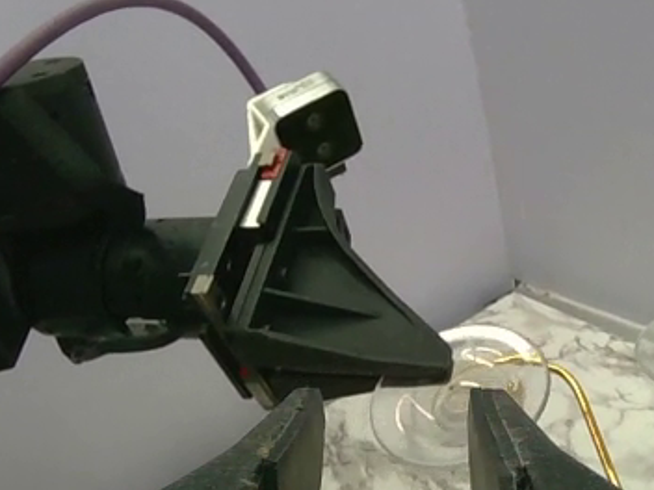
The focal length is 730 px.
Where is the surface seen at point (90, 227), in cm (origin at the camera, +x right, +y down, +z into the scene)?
(-10.1, -0.7, 33.3)

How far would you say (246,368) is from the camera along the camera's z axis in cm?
30.5

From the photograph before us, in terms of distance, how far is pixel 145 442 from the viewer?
827mm

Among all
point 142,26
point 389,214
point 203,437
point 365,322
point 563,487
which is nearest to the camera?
point 563,487

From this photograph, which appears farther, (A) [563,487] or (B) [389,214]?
(B) [389,214]

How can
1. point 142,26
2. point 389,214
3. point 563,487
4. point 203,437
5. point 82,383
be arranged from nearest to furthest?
point 563,487 < point 142,26 < point 82,383 < point 203,437 < point 389,214

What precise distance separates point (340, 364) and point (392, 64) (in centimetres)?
65.1

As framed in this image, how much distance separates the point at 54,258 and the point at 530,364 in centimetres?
20.8

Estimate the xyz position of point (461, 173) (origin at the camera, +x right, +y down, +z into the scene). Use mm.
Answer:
(180, -95, 971)

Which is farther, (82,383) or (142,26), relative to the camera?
(82,383)

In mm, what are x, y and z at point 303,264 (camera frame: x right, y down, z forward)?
(-9, 9, 319)

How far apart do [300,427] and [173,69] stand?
679 millimetres

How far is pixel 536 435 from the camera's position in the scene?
10.7 centimetres

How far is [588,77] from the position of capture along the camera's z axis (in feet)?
2.588

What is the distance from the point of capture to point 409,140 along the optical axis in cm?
91.4

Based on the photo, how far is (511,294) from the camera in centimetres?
101.2

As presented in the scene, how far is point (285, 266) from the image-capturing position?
314 millimetres

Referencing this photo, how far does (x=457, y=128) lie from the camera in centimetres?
94.8

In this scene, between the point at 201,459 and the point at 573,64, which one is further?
the point at 201,459

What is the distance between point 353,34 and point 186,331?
58.6 centimetres

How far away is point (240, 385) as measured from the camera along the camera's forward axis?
0.315 meters

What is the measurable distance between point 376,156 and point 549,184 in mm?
225

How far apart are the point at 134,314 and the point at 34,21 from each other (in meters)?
0.445
